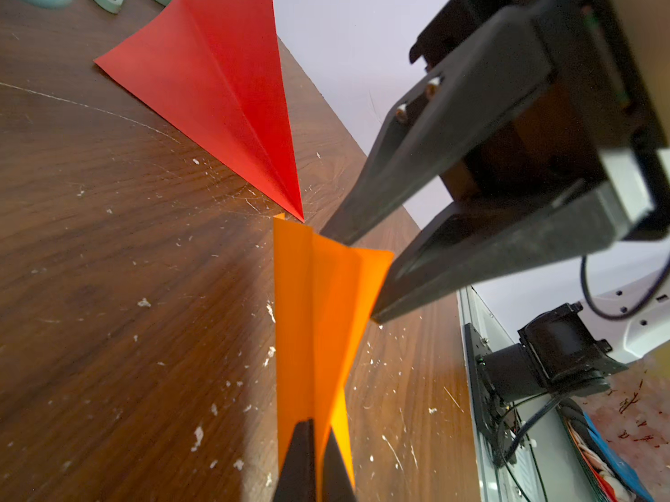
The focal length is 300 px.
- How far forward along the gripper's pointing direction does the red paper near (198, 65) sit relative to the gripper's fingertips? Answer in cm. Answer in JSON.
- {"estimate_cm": 27.6}
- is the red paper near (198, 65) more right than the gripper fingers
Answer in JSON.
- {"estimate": false}
